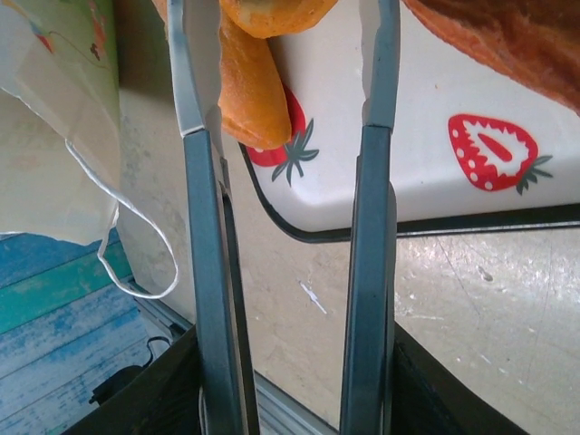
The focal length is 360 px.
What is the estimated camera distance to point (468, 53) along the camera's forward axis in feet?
0.38

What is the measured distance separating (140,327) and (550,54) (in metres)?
0.89

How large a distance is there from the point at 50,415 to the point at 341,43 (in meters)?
0.88

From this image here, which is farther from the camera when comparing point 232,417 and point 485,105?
point 485,105

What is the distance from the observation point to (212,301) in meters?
0.08

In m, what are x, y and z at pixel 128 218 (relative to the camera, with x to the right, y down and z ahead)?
(-0.277, 0.006, 0.605)

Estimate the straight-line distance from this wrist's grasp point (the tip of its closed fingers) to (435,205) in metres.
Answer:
0.12

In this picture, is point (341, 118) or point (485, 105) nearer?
point (485, 105)

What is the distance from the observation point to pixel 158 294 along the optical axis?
63.6 cm

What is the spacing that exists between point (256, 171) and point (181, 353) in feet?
0.67

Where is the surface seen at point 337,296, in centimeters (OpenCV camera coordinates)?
(3.6, 6.1, 26.6)

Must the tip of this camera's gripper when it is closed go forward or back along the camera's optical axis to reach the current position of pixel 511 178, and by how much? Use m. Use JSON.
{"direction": "forward", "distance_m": 0.051}

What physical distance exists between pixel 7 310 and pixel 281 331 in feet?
1.92

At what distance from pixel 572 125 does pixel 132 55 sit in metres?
0.39

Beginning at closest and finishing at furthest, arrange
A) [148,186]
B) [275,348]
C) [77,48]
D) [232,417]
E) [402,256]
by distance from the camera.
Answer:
[232,417] → [402,256] → [77,48] → [275,348] → [148,186]

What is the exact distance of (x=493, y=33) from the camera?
0.10 m

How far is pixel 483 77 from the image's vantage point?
142mm

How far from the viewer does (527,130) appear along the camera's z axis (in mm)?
138

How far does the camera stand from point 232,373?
73 millimetres

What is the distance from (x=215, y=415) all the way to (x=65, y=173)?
0.33 m

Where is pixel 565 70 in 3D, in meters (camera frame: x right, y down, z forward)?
(0.079, -0.041, 0.100)

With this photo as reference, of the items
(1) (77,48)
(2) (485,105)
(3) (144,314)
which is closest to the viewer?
(2) (485,105)

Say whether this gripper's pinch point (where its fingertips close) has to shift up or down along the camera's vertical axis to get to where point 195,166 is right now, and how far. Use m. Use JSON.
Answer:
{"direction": "up", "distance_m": 0.044}

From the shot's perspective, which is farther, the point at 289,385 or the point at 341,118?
the point at 289,385

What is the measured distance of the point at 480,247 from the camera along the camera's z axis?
0.17 meters

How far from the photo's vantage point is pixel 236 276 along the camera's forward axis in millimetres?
82

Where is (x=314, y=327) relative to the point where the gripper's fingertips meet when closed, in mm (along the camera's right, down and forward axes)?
(19, 64, 210)
